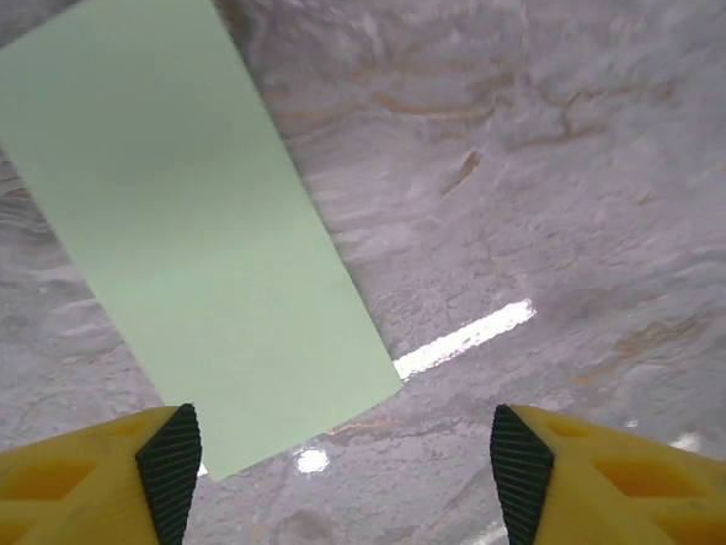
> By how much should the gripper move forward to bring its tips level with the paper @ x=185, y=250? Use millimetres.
~108 mm
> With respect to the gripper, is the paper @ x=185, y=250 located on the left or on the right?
Left
